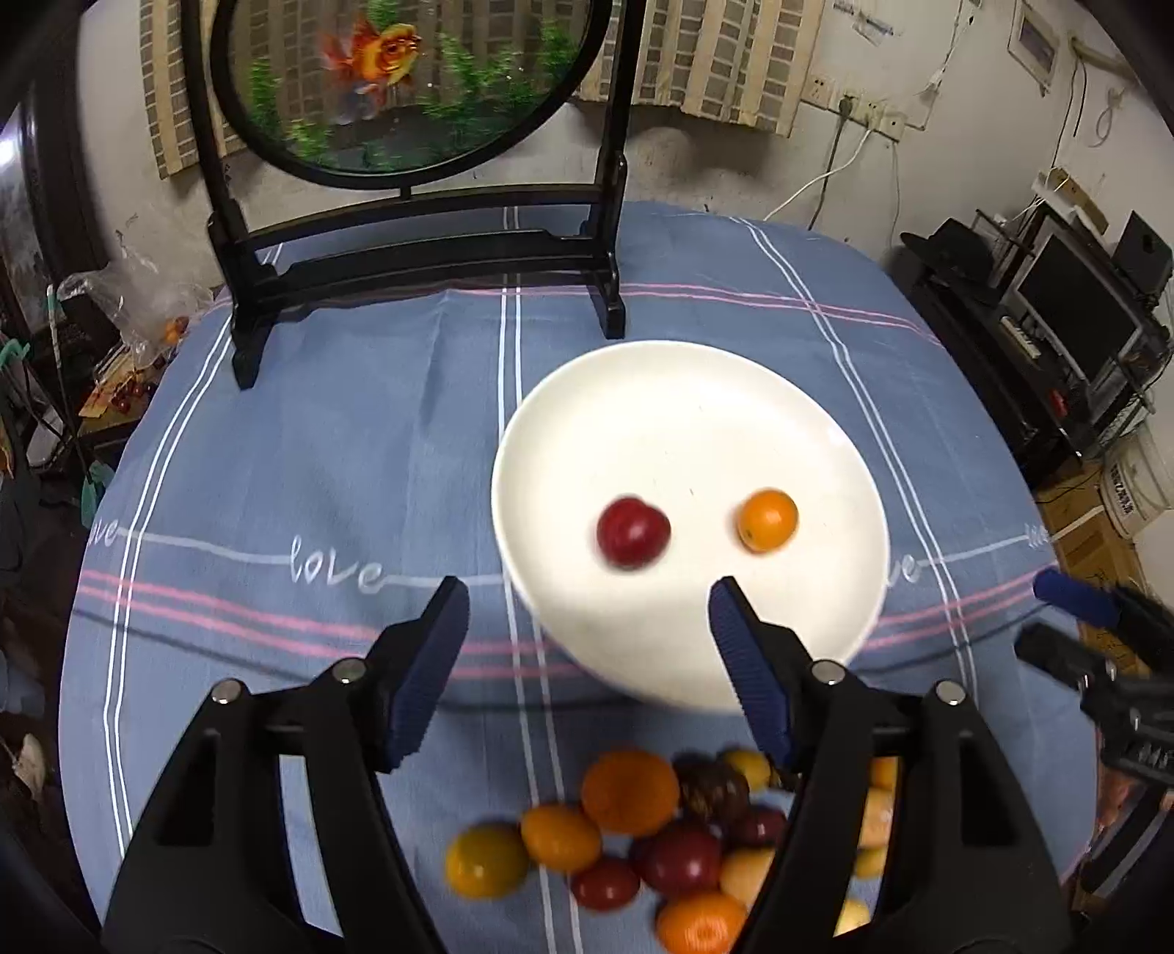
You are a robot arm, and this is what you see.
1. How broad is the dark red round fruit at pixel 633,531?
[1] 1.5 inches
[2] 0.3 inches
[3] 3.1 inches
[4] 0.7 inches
[1]
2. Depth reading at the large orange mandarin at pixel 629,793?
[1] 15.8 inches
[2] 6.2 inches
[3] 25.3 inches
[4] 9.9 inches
[2]
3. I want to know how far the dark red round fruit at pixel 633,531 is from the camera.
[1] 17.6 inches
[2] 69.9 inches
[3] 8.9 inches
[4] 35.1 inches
[3]
